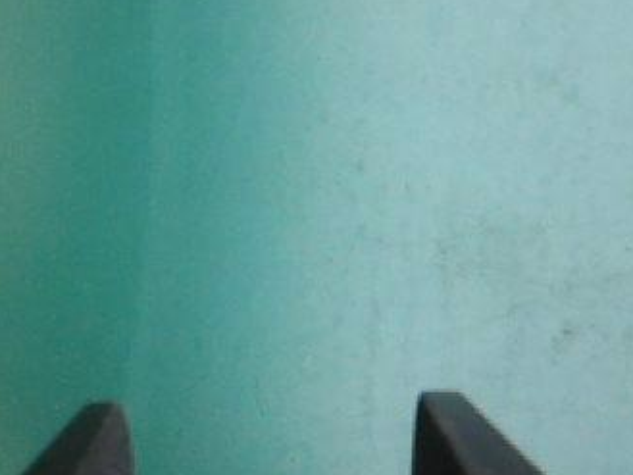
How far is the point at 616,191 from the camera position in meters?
0.310

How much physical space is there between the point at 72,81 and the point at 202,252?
0.073 meters

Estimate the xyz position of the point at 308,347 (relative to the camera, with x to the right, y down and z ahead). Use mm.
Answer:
(-2, 33, 284)

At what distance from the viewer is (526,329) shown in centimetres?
29.1

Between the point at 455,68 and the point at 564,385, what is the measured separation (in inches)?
4.28

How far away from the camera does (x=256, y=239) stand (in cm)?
29.3

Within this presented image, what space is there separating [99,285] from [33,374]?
3.2cm

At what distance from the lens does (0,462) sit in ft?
0.871

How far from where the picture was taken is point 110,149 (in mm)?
299

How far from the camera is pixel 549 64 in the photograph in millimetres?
323

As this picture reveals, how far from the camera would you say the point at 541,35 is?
1.070ft

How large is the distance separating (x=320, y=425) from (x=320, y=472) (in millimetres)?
13

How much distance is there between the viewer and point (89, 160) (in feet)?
0.974

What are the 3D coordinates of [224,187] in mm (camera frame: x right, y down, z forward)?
(-29, -16, 298)

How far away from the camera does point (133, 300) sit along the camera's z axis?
28.4 centimetres

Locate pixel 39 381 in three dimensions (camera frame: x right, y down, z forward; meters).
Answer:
(-0.080, 0.042, 0.273)

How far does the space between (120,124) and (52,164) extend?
2.5cm

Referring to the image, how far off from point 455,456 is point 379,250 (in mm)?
198
